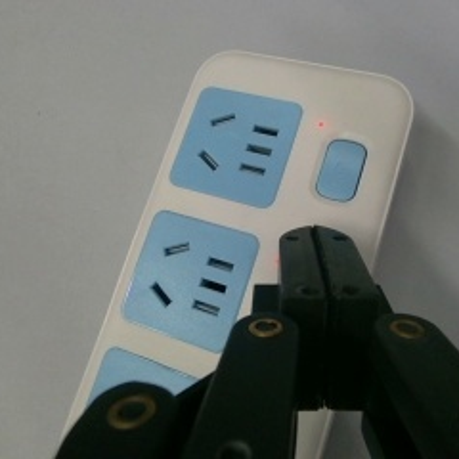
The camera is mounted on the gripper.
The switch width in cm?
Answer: 1.1 centimeters
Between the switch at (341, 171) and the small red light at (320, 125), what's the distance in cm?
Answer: 1.6 centimeters
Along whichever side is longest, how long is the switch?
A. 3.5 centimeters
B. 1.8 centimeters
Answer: B
